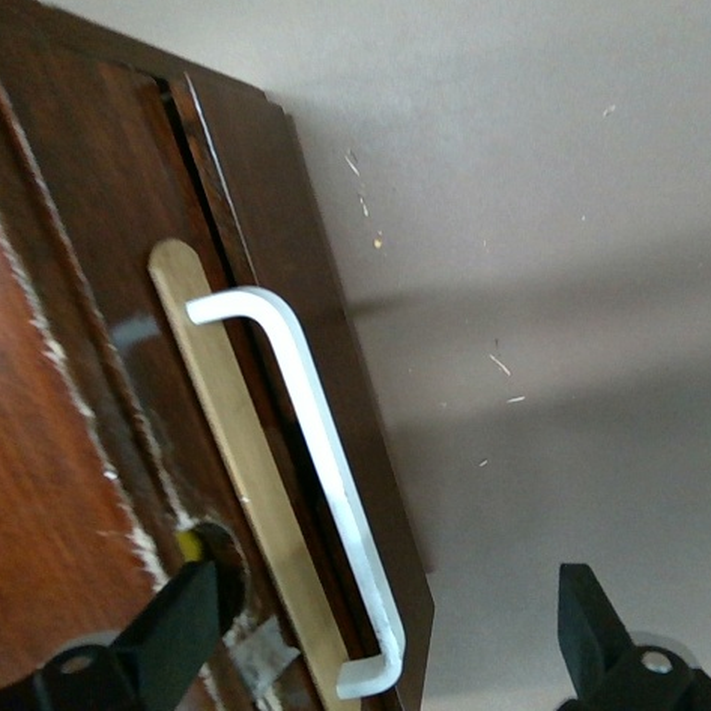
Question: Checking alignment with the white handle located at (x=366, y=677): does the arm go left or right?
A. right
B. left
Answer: B. left

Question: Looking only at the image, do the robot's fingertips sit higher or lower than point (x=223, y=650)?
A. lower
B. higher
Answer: B. higher

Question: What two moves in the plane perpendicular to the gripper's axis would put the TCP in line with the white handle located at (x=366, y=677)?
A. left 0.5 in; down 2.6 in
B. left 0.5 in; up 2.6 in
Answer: A. left 0.5 in; down 2.6 in

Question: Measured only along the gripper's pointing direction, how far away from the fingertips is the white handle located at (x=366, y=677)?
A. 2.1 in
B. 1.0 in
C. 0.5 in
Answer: A. 2.1 in

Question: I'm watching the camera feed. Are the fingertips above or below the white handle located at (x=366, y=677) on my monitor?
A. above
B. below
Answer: A. above

